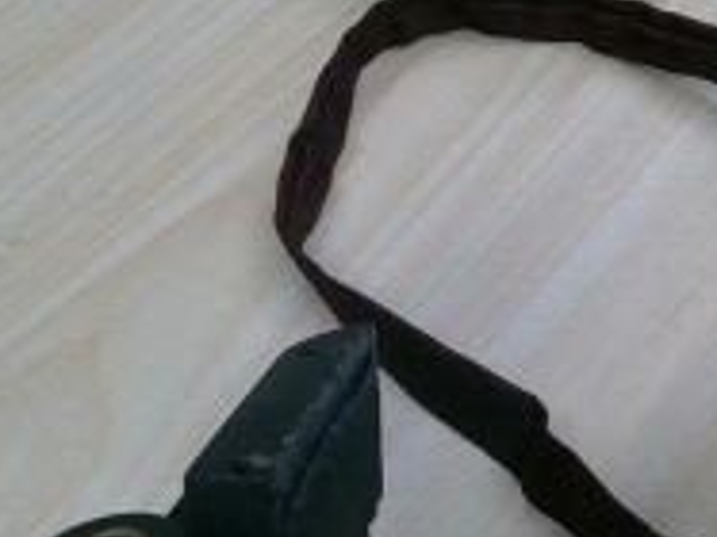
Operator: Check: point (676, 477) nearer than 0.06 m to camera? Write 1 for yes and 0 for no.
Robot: 0
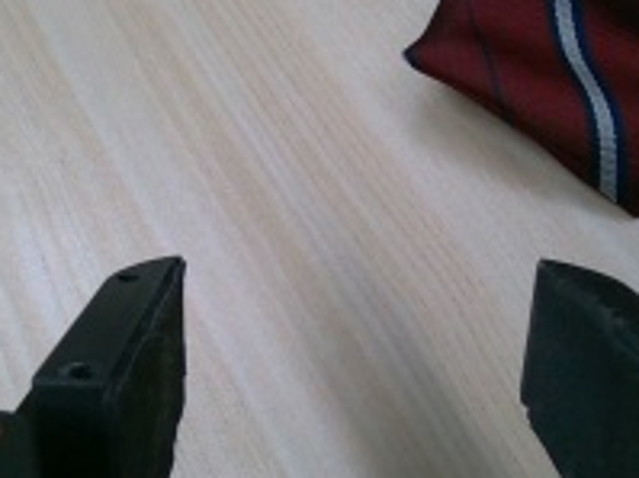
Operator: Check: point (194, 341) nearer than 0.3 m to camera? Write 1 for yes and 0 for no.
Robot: 1
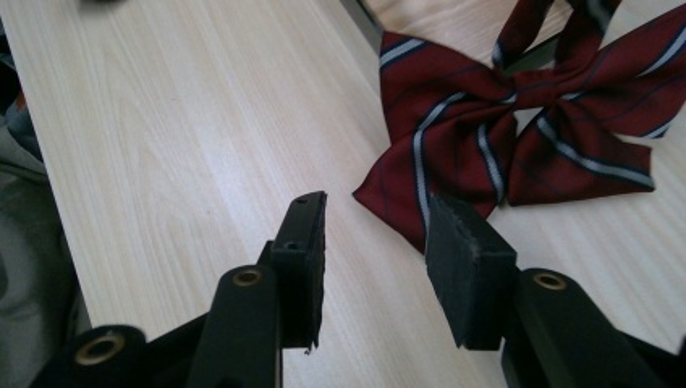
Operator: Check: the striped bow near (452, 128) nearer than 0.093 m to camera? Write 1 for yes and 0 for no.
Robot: 0
